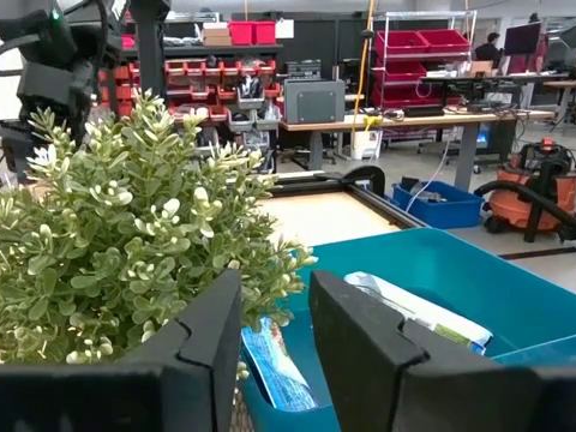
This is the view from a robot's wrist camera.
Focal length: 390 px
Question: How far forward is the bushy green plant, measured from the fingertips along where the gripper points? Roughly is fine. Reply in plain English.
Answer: Around 6 cm forward.

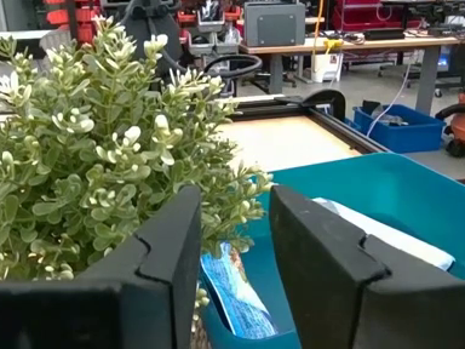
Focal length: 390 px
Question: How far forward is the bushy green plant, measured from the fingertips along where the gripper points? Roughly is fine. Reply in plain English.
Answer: Around 6 cm forward.

